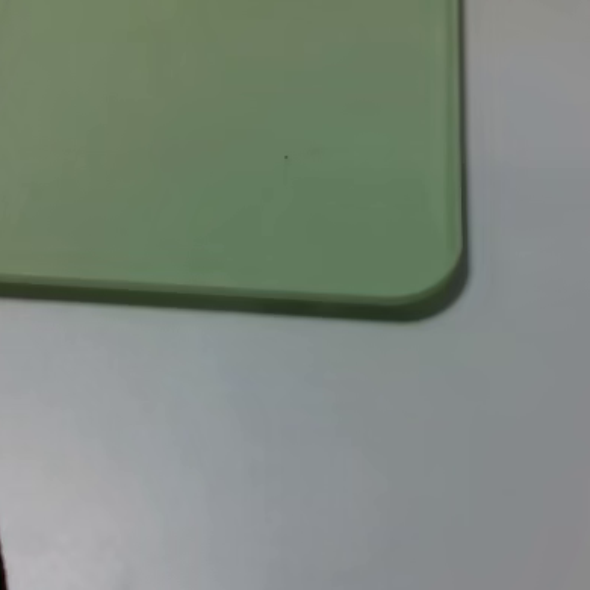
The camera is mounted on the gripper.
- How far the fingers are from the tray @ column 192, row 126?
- 34.7 cm in a straight line.
